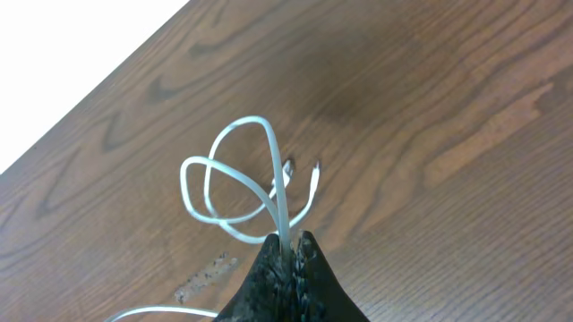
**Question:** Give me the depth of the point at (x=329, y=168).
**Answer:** 0.270 m

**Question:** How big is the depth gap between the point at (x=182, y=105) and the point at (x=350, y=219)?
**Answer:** 0.086 m

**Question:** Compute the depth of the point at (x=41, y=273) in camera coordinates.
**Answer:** 0.372 m

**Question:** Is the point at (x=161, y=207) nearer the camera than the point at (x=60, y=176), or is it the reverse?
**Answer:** the point at (x=161, y=207)

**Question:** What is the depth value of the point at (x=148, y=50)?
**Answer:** 0.377 m

